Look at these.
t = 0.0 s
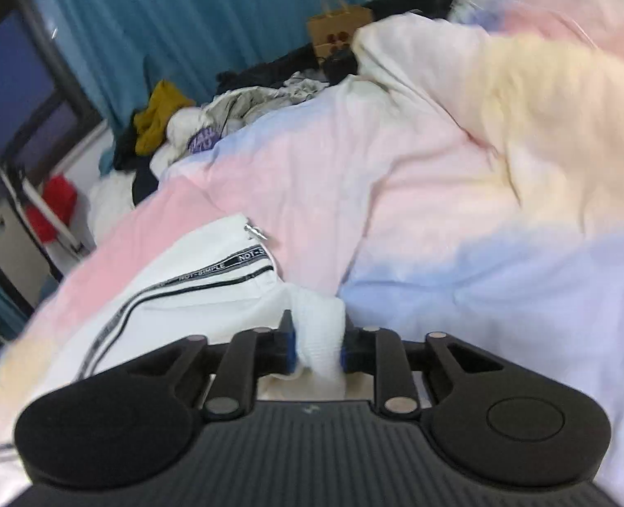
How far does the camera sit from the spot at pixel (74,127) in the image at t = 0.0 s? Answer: 46.0 in.
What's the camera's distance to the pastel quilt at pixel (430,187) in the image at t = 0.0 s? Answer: 9.8 in.
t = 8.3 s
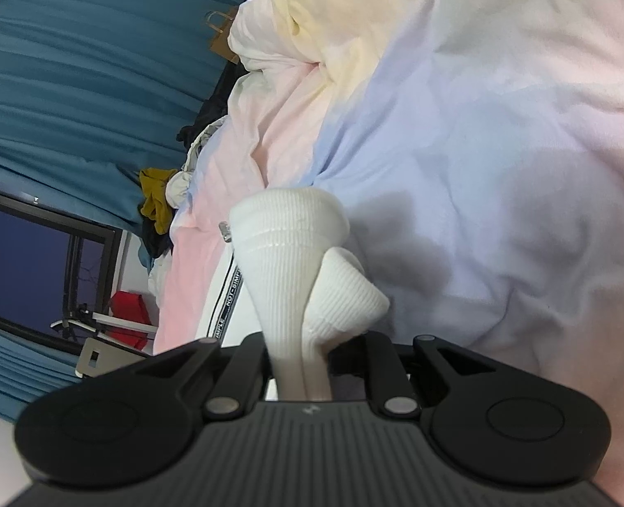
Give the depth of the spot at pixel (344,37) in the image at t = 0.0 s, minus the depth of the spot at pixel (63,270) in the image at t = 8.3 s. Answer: -16.4 in.
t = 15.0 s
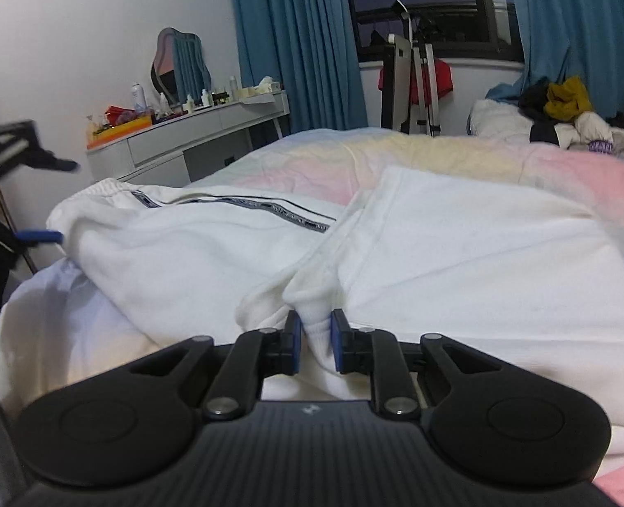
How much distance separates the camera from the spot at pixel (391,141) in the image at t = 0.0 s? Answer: 11.8 in.
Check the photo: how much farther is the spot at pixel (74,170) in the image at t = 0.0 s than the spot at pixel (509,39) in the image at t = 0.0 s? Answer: 37.1 in.
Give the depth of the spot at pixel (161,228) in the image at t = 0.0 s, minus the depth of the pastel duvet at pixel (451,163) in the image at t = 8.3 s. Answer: 8.4 in.
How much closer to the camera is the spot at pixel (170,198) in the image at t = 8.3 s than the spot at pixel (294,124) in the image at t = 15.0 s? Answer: 37.7 in.
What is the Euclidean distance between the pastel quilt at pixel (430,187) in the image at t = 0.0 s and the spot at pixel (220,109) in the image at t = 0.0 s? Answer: 33.3 in.
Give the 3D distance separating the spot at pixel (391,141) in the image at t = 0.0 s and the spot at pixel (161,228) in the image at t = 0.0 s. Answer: 11.5 in.
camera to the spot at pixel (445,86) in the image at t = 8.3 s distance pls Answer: 6.0 in.
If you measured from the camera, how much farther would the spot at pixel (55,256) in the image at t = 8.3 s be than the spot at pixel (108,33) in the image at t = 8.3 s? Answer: 15.8 in.
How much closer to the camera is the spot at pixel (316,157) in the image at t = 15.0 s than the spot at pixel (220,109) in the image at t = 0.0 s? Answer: 11.6 in.
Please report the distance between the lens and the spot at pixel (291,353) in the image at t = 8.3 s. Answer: 3.5 in.
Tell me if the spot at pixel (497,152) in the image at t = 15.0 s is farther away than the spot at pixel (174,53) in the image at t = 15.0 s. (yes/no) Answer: No.
